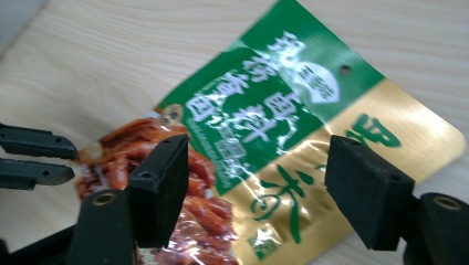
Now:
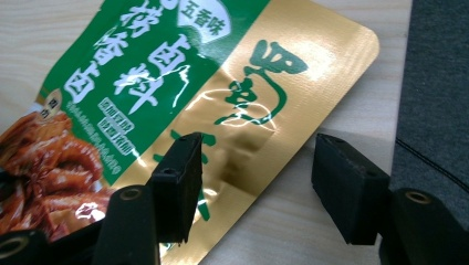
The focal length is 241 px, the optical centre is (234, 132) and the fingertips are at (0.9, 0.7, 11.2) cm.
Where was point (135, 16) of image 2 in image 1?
[256, 64]
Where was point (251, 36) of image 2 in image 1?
[355, 108]
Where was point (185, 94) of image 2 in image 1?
[292, 138]
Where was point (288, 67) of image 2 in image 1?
[384, 141]
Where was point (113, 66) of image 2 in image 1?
[233, 100]
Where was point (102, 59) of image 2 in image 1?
[223, 91]
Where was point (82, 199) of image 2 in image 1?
[193, 201]
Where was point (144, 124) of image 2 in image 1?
[254, 154]
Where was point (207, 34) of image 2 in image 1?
[317, 96]
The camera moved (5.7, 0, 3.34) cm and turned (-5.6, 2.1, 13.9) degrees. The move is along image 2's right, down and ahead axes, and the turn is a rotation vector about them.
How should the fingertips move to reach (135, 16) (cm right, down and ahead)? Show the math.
Match in image 1: (256, 64)
Lens distortion: small
With the camera's turn undone = (256, 64) rotated by (5.6, -2.1, -13.9) degrees = (227, 36)
Shift in x = 227 - 135 = 92 px
Pixels from centre = 227 - 234 = -7 px
Depth = (focal length * move right - pixels from centre * move ahead) / shift = (241 * 5.7 - (-7) * 3.34) / 92 = (1373.7 - (-23.38)) / 92 = 1397.08 / 92 = 15.2 cm
Right of the camera = (x - centre x) * depth / focal length = (135 - 234) * 15.2 / 241 = -6.2 cm
Down from the camera = (y - centre y) * depth / focal length = (16 - 132) * 15.2 / 241 = -7.3 cm
From the fingertips = (right, down, depth) - fingertips = (-6.2, -7.3, 15.2) - (0.9, 0.7, 11.2) = (-7.1, -8.0, 4.0) cm
Would the fingertips close on that exact spot? no
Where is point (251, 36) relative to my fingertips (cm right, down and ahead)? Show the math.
Match in image 1: (355, 108)
Lens distortion: small
With the camera's turn undone = (355, 108) rotated by (5.6, -2.1, -13.9) degrees = (334, 57)
Shift in x = 334 - 251 = 83 px
Pixels from centre = 334 - 234 = 100 px
Depth = (focal length * move right - pixels from centre * move ahead) / shift = (241 * 5.7 - 100 * 3.34) / 83 = (1373.7 - 334) / 83 = 1039.7 / 83 = 12.5 cm
Right of the camera = (x - centre x) * depth / focal length = (251 - 234) * 12.5 / 241 = 0.9 cm
Down from the camera = (y - centre y) * depth / focal length = (36 - 132) * 12.5 / 241 = -5.0 cm
From the fingertips = (right, down, depth) - fingertips = (0.9, -5.0, 12.5) - (0.9, 0.7, 11.2) = (0.0, -5.7, 1.3) cm
Would the fingertips close on that exact spot? no
